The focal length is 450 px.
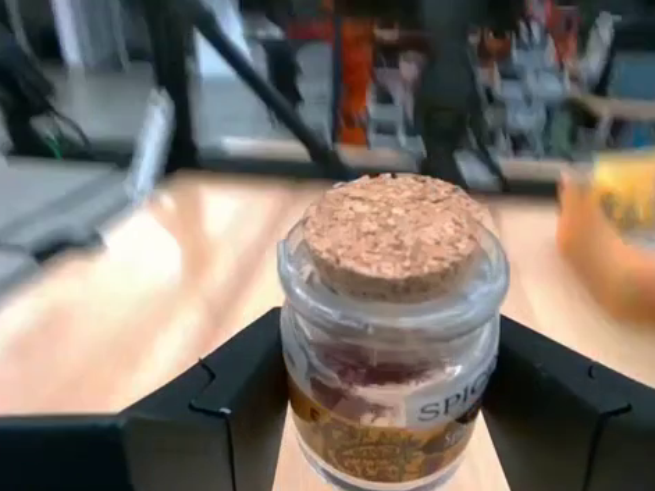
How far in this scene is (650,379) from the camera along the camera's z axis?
1.002ft

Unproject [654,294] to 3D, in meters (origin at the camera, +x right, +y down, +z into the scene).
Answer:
(0.244, 0.036, 0.329)

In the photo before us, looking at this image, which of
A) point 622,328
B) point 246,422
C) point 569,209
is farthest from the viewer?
point 569,209

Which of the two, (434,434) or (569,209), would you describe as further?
(569,209)

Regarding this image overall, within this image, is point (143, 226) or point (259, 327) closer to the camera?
point (259, 327)

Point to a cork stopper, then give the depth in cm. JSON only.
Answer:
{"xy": [394, 232], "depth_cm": 7.5}

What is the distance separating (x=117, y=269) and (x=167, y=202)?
0.576 feet

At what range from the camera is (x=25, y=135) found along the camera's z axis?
0.659m

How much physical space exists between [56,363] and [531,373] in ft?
1.050

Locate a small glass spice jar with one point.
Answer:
(391, 335)

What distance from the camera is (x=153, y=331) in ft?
1.106

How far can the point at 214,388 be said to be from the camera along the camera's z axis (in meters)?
0.066

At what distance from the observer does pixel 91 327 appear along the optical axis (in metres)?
0.340

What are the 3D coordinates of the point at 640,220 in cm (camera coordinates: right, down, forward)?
(27.3, -2.2, 38.5)

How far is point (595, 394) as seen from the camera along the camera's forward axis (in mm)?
63

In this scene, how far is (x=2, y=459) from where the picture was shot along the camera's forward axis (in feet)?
0.119

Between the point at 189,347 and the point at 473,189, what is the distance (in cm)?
43.6

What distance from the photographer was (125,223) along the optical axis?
0.513m
